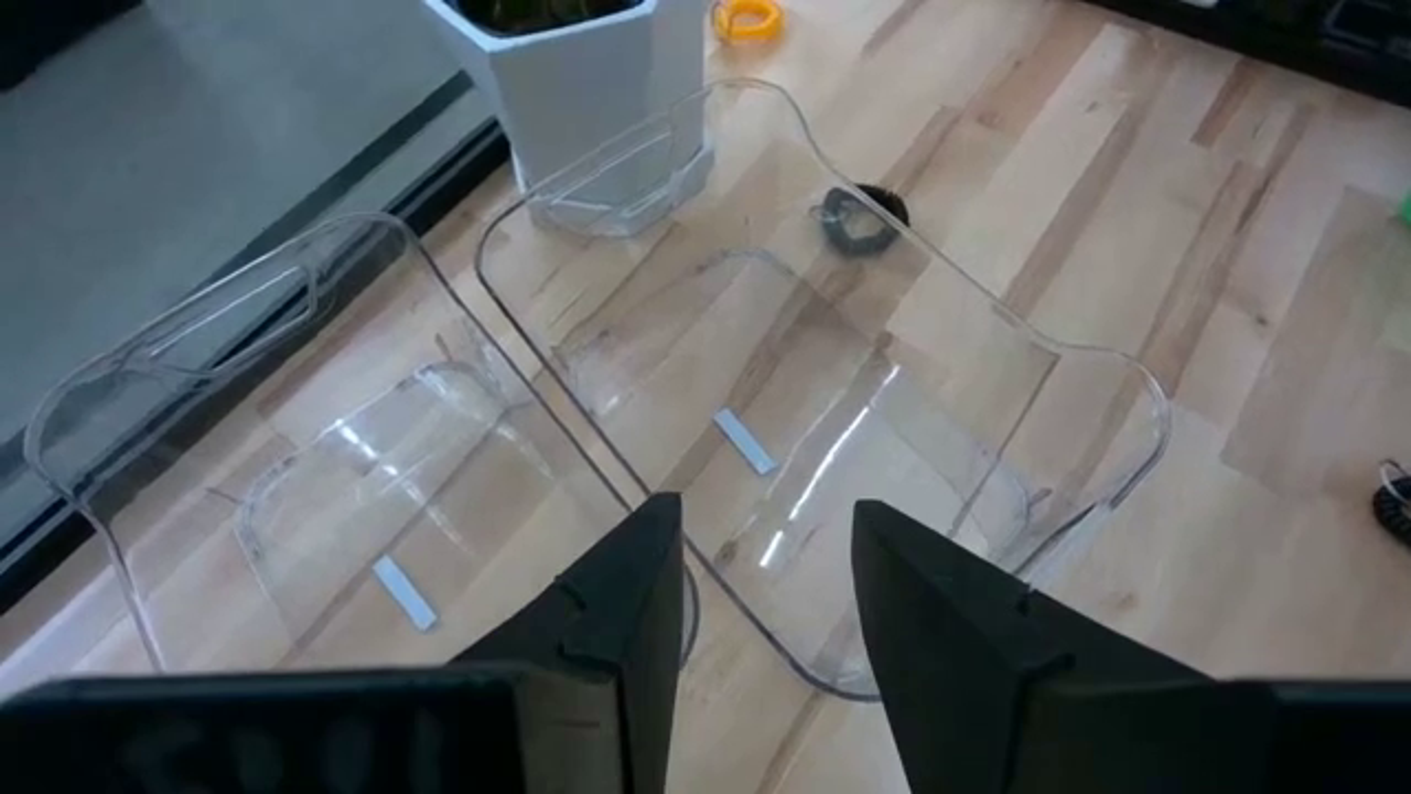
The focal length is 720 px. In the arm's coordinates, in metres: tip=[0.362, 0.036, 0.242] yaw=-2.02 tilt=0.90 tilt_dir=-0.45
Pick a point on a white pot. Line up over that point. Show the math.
White pot: pixel (589, 76)
Going straight down, the gripper lands at: (738, 728)
Error right in the picture ≈ -0.069 m
Error up in the picture ≈ 0.269 m
Picture right, in the arm's axes = (cos(yaw), sin(yaw)) = (cos(-2.02), sin(-2.02)) = (-0.434, -0.901)
Picture up, in the arm's axes = (-sin(yaw), cos(yaw)) = (0.901, -0.434)
Move = error right × picture right + error up × picture up = -0.069 × (-0.434, -0.901) + 0.269 × (0.901, -0.434) = (0.272, -0.055) m
Goal = tip + move = (0.362, 0.036) + (0.272, -0.055) = (0.634, -0.019) m
Distance to move = √(0.272² + (-0.055)²) = 0.278 m
Lined up before moving (within 0.02 m)? 0.278 ≥ 0.02, so no
